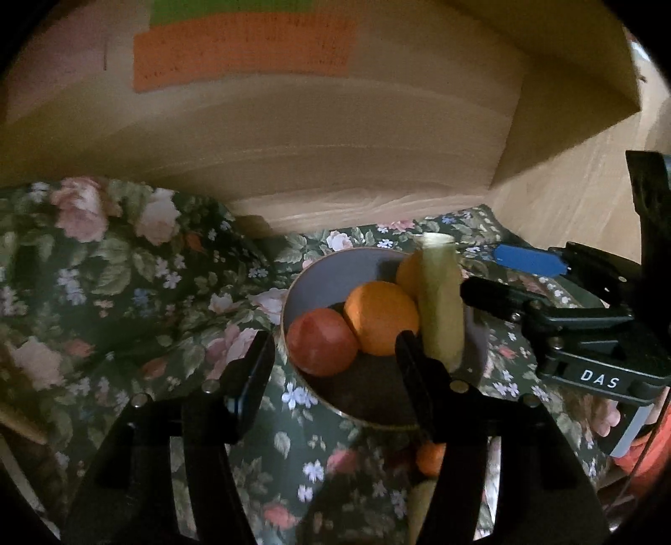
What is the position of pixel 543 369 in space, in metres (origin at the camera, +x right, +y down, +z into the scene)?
(0.088, 0.042, 0.076)

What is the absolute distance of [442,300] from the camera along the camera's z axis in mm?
176

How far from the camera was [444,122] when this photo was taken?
28.0 centimetres

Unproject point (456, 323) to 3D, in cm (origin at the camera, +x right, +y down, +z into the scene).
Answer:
(9.3, 4.1, 18.0)

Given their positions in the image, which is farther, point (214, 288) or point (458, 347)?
point (214, 288)

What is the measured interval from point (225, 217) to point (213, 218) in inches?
0.55

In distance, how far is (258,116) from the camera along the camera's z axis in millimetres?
204

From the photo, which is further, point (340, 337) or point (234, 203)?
point (234, 203)

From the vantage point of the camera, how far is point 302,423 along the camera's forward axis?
0.164 metres

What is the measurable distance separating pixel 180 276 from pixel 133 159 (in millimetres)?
131

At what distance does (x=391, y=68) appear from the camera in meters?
0.209

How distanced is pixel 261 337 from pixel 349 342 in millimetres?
83

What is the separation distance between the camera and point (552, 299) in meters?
0.294

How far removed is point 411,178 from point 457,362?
9.88 inches

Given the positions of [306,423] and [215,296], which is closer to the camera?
[306,423]

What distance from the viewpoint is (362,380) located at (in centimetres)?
19.0

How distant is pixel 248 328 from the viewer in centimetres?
20.9

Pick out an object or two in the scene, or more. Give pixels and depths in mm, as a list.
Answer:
- small orange fruit (432,459): 127 mm
- grey-purple bowl (319,277): 253 mm
- floral cloth (126,273): 139 mm
- wooden wall (336,168): 278 mm
- red fruit (321,342): 164 mm
